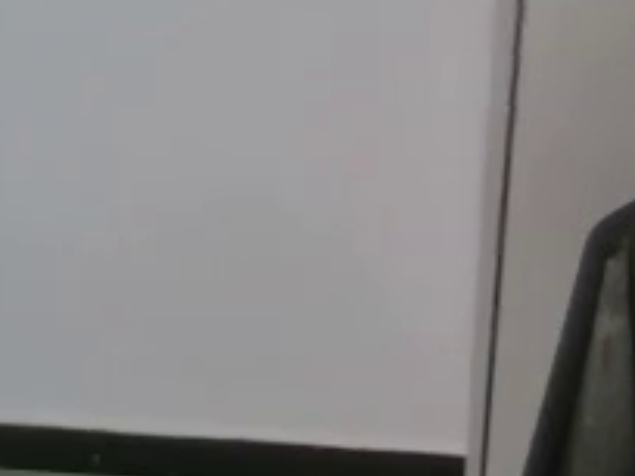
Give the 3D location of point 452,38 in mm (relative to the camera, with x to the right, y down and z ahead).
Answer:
(112, -164, 844)

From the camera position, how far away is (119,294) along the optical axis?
1102 millimetres

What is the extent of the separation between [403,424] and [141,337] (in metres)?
0.292

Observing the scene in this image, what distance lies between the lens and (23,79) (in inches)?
37.70

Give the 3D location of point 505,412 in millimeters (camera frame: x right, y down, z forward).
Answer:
(120, 112, 645)

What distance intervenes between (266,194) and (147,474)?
454 millimetres

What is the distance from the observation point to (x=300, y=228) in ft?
3.292

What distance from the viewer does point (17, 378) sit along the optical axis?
121.2 centimetres

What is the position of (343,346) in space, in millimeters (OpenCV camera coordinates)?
(31, 114, 1096)

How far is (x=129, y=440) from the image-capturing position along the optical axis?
4.073 feet

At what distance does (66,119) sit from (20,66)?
56 millimetres

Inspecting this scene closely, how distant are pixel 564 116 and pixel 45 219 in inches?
26.34

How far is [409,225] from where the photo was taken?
97.5cm

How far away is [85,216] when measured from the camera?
1.043 metres

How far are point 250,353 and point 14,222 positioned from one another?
0.842 feet

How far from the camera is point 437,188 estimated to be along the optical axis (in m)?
0.942

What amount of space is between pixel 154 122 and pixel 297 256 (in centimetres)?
18.2

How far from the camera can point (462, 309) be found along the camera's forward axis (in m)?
1.028
